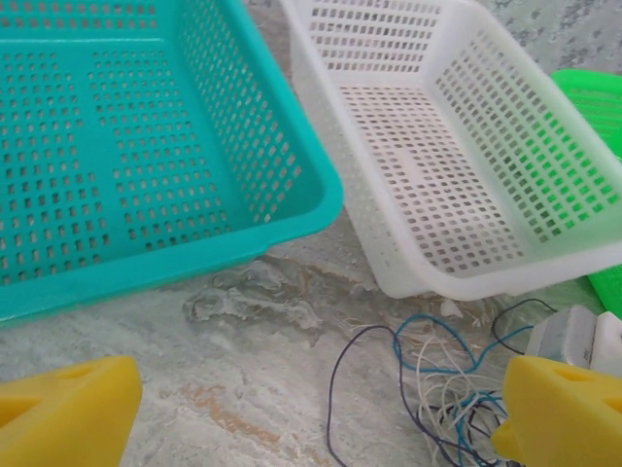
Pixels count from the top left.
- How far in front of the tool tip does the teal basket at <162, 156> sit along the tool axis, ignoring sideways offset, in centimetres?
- The teal basket at <162, 156>: 26.0 centimetres.
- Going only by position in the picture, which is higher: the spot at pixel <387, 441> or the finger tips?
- In the picture, the finger tips appear higher than the spot at pixel <387, 441>.
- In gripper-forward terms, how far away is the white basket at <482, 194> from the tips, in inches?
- The white basket at <482, 194> is 13.2 inches ahead.
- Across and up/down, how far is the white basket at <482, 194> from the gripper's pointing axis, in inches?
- It's 7.1 inches right and 2.8 inches down in the gripper's frame.
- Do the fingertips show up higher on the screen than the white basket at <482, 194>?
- No.
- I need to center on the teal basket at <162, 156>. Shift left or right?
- My answer: left.
